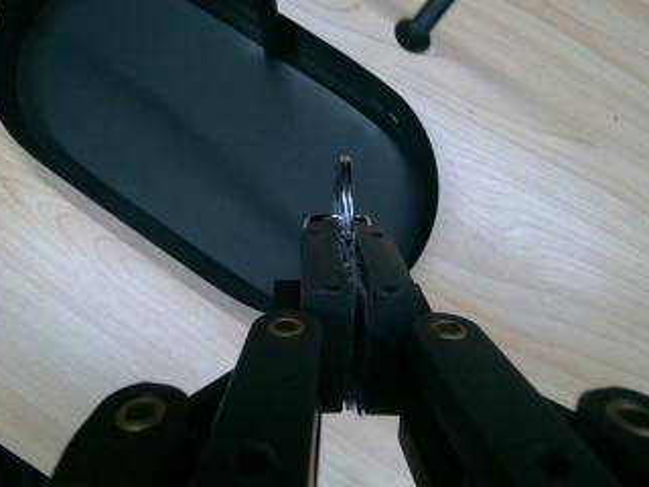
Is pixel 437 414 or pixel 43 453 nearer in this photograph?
pixel 437 414

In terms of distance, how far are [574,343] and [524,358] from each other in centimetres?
3.5

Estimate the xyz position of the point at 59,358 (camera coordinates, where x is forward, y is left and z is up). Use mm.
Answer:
(276, 171, -74)

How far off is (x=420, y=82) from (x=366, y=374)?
25.9 centimetres

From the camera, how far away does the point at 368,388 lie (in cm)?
8.2

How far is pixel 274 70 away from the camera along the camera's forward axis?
0.292 meters

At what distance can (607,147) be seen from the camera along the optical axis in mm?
299

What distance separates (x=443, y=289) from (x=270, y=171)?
13.4 cm

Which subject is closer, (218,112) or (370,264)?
(370,264)

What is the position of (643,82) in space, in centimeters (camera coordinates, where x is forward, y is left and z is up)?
(30.4, -21.5, 10.9)

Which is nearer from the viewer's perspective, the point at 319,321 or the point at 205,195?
the point at 319,321

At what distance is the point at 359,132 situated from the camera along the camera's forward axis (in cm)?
29.1

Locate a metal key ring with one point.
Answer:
(343, 187)

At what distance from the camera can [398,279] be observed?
0.085m

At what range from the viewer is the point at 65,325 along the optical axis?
27.8 centimetres

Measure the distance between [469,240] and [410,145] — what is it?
2.83 inches

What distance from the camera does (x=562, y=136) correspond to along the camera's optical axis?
11.73 inches

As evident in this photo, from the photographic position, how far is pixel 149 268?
282 mm
